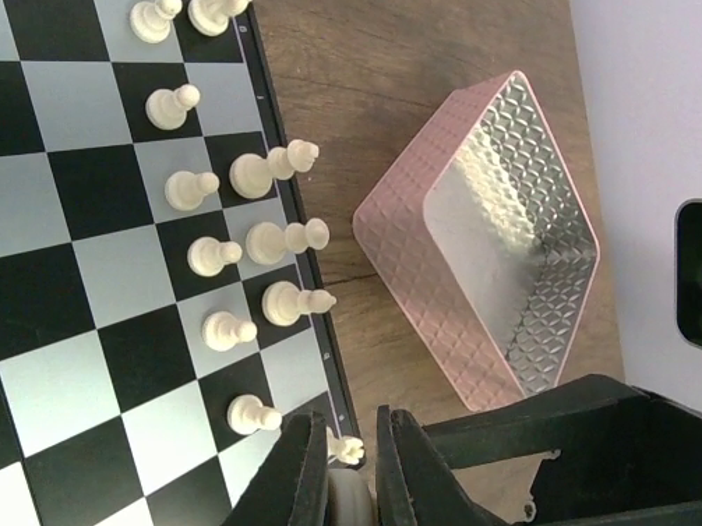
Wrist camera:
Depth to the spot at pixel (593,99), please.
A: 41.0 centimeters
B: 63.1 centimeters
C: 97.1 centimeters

B

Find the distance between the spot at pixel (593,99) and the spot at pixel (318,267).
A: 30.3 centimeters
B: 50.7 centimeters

B

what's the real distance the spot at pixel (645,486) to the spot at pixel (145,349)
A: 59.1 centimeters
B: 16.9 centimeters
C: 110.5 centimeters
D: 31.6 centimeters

B

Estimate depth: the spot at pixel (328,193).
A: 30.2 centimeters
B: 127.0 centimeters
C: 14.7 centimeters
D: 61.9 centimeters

A

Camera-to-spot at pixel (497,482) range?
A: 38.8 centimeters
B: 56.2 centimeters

A

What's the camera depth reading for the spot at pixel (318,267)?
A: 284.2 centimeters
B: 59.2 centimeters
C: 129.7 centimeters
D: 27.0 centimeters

D

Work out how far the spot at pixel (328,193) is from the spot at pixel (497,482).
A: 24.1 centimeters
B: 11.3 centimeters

A

